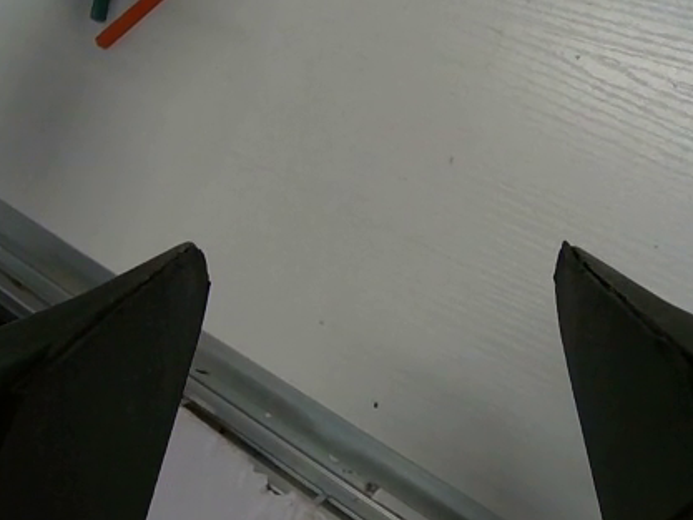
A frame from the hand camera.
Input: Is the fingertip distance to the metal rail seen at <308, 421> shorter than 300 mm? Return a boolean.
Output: true
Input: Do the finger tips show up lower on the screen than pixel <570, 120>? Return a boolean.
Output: true
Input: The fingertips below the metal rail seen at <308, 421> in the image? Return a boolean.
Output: false
